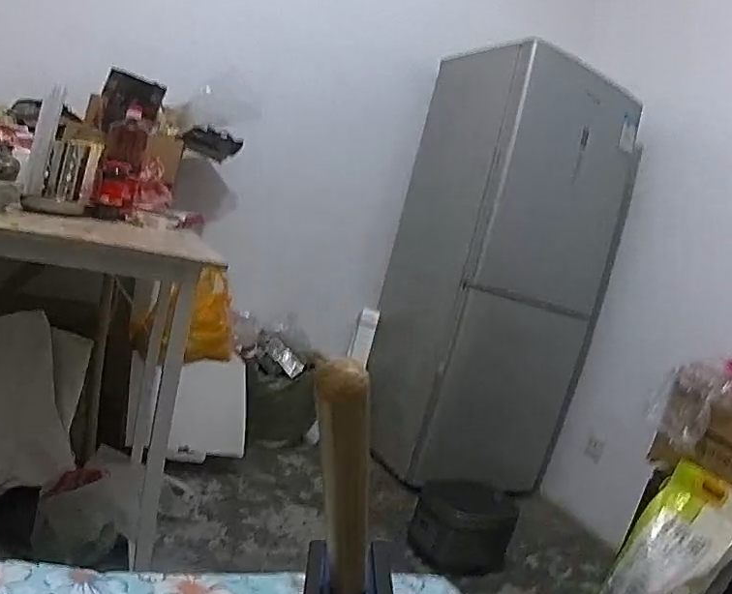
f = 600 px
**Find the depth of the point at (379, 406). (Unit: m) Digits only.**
2.25

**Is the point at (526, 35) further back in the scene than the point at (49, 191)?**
yes

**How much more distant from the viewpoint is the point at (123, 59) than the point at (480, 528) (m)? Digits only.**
0.45

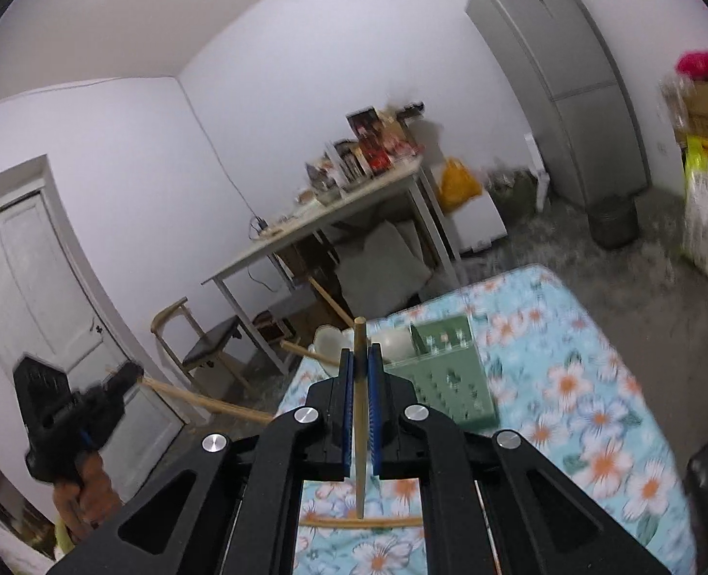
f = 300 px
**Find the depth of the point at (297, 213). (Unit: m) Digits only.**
1.86

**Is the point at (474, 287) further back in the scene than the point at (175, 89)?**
no

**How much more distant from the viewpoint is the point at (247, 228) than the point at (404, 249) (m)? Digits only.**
0.90

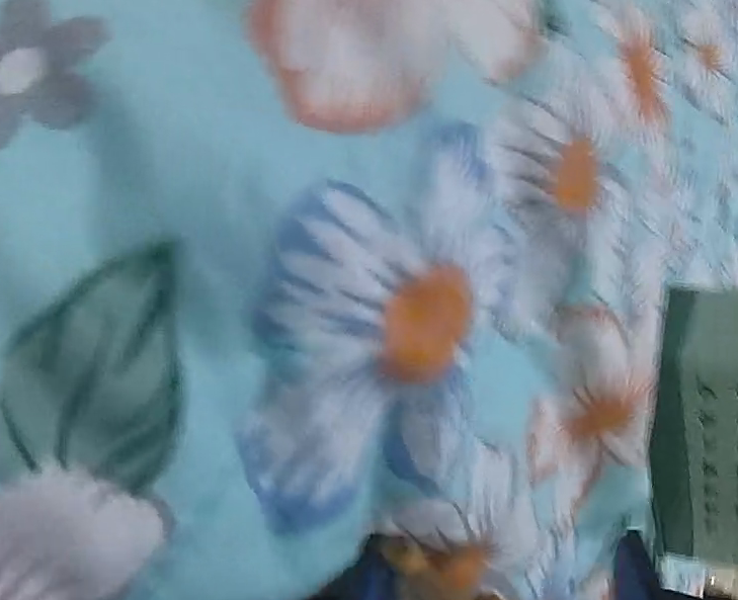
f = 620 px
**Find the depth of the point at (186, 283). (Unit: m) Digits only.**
0.07

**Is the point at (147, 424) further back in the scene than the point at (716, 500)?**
no

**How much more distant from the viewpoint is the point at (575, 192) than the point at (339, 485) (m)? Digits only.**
0.04

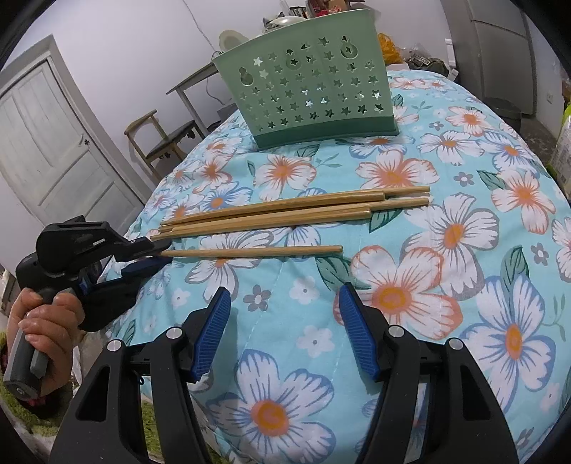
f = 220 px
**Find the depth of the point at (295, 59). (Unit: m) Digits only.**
0.17

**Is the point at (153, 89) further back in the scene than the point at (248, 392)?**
yes

